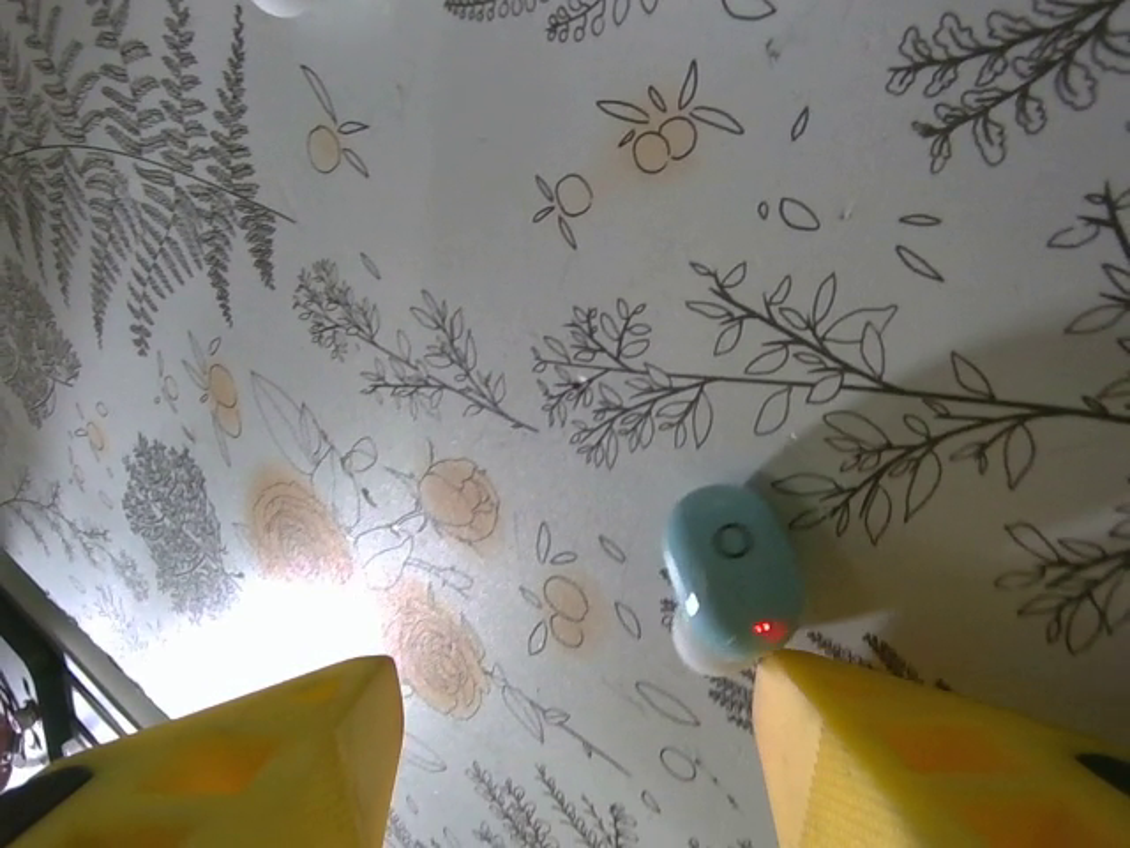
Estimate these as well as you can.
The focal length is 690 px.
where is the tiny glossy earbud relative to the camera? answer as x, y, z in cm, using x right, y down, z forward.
(2.0, 1.8, 8.6)
